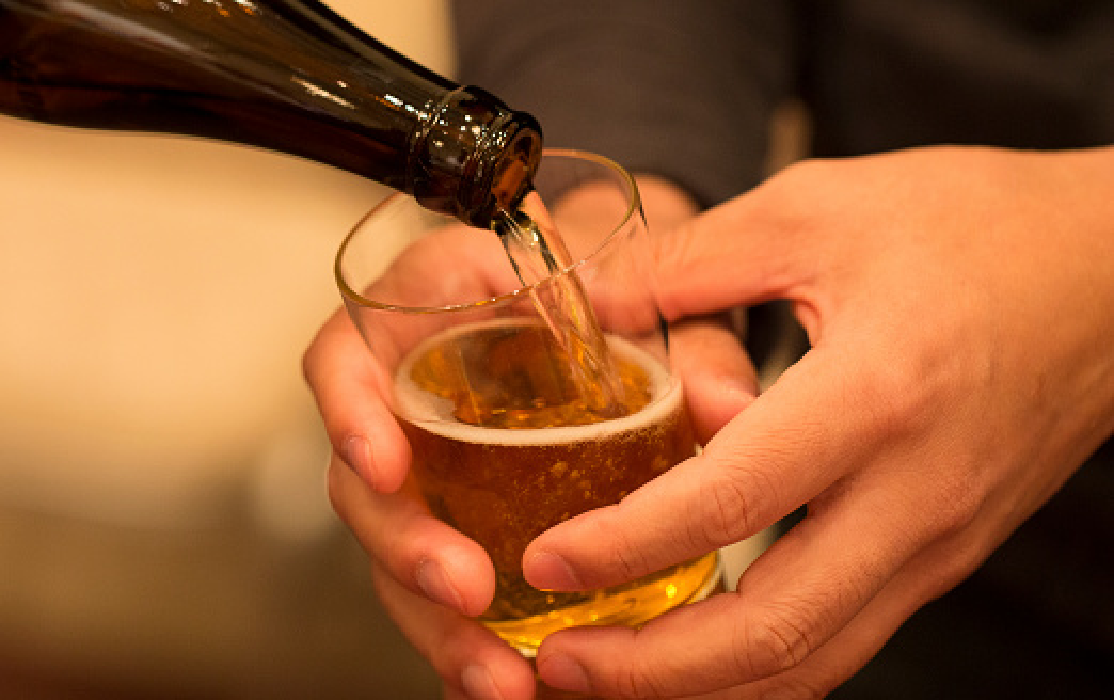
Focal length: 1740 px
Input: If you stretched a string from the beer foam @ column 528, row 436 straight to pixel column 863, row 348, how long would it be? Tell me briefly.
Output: ~71 mm
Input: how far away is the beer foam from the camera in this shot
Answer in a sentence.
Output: The depth is 350 mm.
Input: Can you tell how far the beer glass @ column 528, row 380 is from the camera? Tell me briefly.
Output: Looks like 357 mm.
